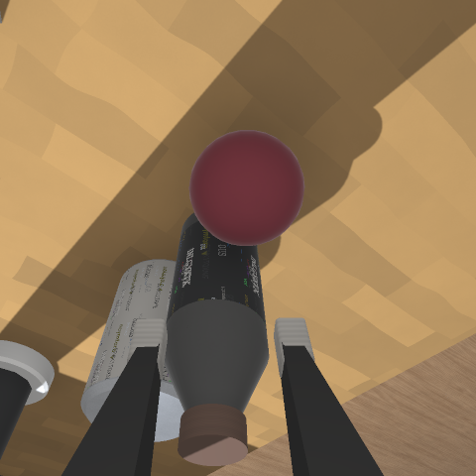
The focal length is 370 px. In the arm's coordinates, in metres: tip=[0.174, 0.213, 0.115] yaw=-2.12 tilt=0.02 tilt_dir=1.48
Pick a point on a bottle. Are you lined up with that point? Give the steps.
Bottle: at (214, 343)
Spot straight below the gripper: (222, 199)
Gap right in the picture ≈ -0.004 m
Gap up in the picture ≈ -0.048 m
Picture right, in the arm's axes = (cos(yaw), sin(yaw)) = (cos(-2.12), sin(-2.12)) = (-0.522, -0.853)
Picture up, in the arm's axes = (-sin(yaw), cos(yaw)) = (0.853, -0.522)
Move = gap right × picture right + gap up × picture up = -0.004 × (-0.522, -0.853) + (-0.048) × (0.853, -0.522) = (-0.039, 0.028) m
New position = tip + move = (0.174, 0.213) + (-0.039, 0.028) = (0.135, 0.241) m
Distance to move = √((-0.039)² + 0.028²) = 0.048 m
Lined up (within 0.02 m)? 0.048 ≥ 0.02, so no
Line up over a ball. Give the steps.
Ball: at (246, 187)
Spot straight below the gripper: (222, 199)
Gap right in the picture ≈ 0.012 m
Gap up in the picture ≈ 0.006 m
Picture right, in the arm's axes = (cos(yaw), sin(yaw)) = (cos(-2.12), sin(-2.12)) = (-0.522, -0.853)
Picture up, in the arm's axes = (-sin(yaw), cos(yaw)) = (0.853, -0.522)
Move = gap right × picture right + gap up × picture up = 0.012 × (-0.522, -0.853) + 0.006 × (0.853, -0.522) = (-0.001, -0.013) m
New position = tip + move = (0.174, 0.213) + (-0.001, -0.013) = (0.173, 0.200) m
Distance to move = √((-0.001)² + (-0.013)²) = 0.013 m
Lined up to begin with (within 0.02 m)? 0.013 < 0.02, so yes
